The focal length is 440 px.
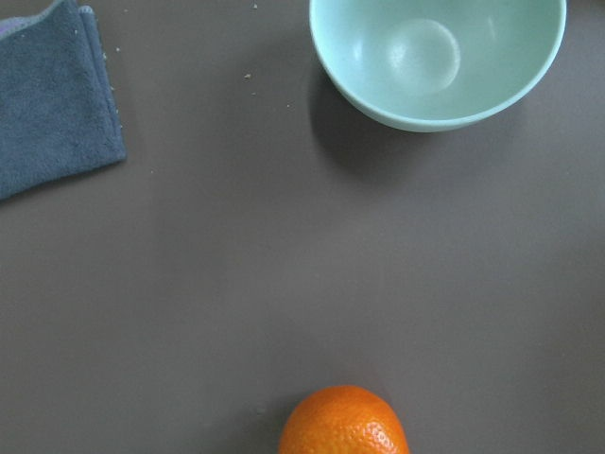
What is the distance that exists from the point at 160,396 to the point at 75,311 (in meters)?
0.08

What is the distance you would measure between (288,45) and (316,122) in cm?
5.8

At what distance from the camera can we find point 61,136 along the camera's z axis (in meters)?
0.29

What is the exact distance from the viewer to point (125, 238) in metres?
0.29

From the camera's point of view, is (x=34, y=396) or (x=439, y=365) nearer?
(x=439, y=365)

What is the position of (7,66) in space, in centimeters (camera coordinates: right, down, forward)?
(-20.6, -11.1, 30.2)

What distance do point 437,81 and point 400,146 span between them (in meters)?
0.05

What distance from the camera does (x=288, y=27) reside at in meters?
0.30

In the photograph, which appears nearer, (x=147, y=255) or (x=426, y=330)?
(x=426, y=330)

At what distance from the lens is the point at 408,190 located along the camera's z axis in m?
0.28

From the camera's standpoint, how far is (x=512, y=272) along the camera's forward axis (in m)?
0.27

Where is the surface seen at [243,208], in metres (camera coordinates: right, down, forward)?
(-0.039, -0.011, 0.290)

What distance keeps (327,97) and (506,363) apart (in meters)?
0.20

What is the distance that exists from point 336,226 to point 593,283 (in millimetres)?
160

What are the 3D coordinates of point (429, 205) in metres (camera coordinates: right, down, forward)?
(0.081, -0.013, 0.279)

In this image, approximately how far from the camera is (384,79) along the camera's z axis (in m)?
0.28

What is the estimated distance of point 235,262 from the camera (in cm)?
28.6

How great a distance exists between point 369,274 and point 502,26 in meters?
0.17

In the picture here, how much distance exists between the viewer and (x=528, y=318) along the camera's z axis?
266 millimetres

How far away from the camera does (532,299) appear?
267 millimetres
